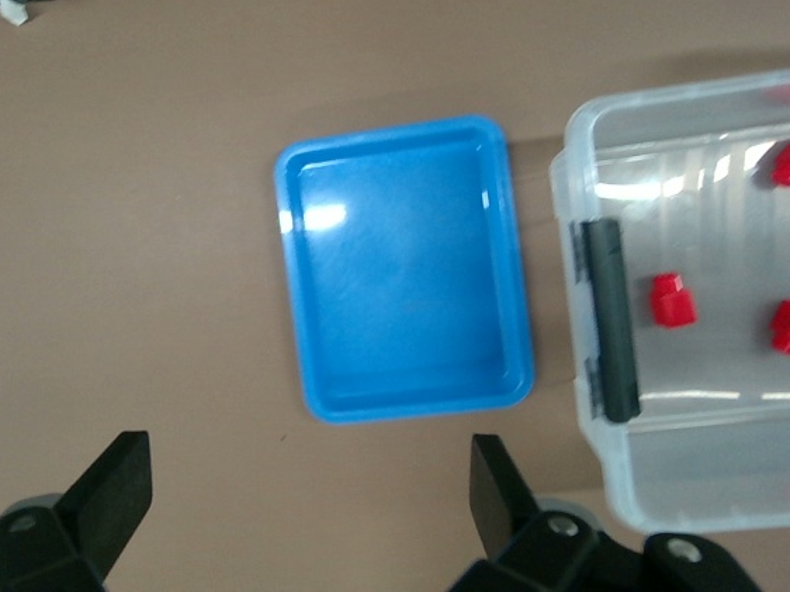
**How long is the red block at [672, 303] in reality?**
about 5.9 centimeters

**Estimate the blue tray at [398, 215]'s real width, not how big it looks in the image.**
about 26.4 centimeters

